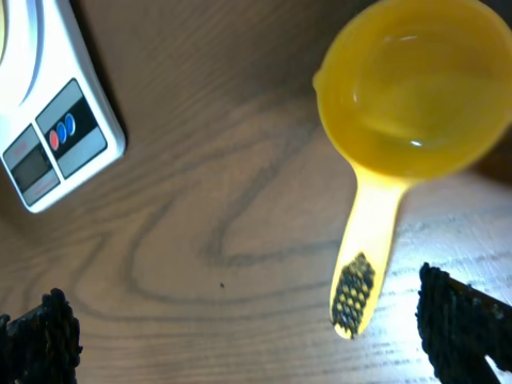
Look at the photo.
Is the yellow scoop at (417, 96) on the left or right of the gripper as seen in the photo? Right.
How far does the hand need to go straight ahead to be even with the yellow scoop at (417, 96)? Roughly 75 mm.
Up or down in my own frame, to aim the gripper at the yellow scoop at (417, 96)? Up.
